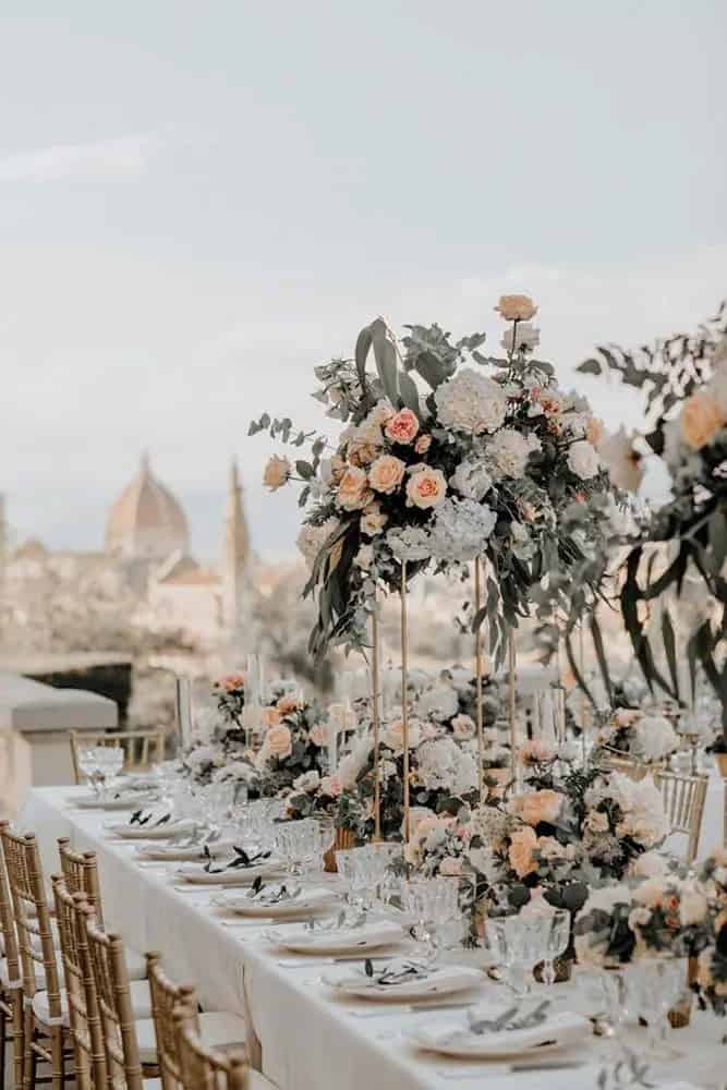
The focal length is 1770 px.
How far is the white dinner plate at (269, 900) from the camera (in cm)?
372.7
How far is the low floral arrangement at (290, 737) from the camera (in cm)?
456.6
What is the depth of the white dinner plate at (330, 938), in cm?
333.4
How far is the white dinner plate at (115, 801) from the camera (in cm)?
568.0
